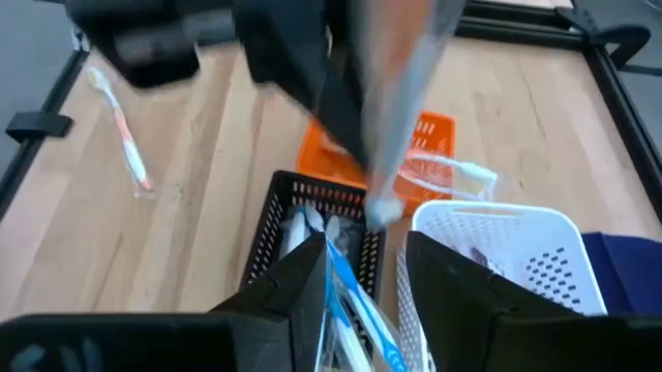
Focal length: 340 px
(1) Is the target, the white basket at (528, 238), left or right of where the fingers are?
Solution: right
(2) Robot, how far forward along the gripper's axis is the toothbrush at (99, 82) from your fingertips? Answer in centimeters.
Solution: Still 31.9 cm.
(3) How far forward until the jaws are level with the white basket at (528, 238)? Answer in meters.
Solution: Approx. 0.188 m.
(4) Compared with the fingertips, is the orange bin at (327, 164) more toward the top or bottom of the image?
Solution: The orange bin at (327, 164) is closer to the top edge than the fingertips.
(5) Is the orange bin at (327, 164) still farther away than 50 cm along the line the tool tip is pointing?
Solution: No
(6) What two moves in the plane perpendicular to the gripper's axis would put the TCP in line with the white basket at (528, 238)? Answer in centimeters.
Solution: Move 17.8 cm to the right and 10.3 cm down.
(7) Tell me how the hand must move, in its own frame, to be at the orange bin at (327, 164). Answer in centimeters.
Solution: The fingertips will meet the orange bin at (327, 164) after a gripper-frame move of 1.7 cm to the left, 5.3 cm down and 26.6 cm forward.
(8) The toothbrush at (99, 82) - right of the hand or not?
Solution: No
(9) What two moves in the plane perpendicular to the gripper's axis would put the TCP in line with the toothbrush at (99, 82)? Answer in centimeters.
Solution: The sideways and vertical offset from the gripper's axis to the toothbrush at (99, 82) is 29.1 cm to the left and 3.4 cm up.
